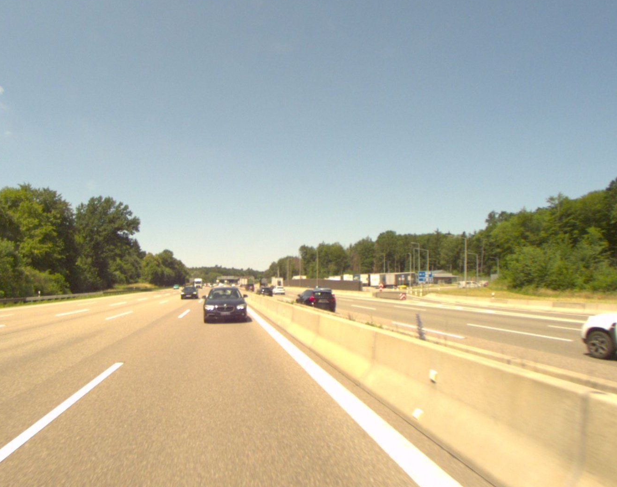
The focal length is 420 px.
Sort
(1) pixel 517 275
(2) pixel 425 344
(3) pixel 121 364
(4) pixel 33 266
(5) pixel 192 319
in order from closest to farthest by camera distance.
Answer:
(3) pixel 121 364
(2) pixel 425 344
(5) pixel 192 319
(4) pixel 33 266
(1) pixel 517 275

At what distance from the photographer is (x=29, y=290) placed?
45.3 m

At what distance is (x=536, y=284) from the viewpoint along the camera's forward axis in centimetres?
6948

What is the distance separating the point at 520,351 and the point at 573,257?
68634 millimetres

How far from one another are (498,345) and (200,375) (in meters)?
10.4

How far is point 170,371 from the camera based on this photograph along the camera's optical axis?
7.61 meters

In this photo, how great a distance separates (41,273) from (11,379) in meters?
57.3

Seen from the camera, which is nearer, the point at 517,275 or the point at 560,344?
the point at 560,344

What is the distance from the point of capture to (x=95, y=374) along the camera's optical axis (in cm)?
721

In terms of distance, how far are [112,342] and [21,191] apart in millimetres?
72320

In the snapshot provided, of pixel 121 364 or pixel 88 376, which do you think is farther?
pixel 121 364

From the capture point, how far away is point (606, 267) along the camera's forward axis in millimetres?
71469

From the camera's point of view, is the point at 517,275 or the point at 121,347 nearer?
the point at 121,347

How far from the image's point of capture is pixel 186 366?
321 inches

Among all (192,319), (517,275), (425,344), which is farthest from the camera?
(517,275)

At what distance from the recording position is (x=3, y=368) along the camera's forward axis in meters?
7.64

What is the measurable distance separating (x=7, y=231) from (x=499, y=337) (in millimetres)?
64993

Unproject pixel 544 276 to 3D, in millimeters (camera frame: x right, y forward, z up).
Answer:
(31890, 68665, -5288)

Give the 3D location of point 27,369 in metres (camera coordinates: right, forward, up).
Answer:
(-5.78, 7.48, -2.56)

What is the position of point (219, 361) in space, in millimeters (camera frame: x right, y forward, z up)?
(-1963, 8593, -2519)

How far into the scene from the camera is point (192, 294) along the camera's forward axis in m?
43.7

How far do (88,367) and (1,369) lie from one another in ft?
6.03

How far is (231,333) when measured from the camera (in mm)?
13432
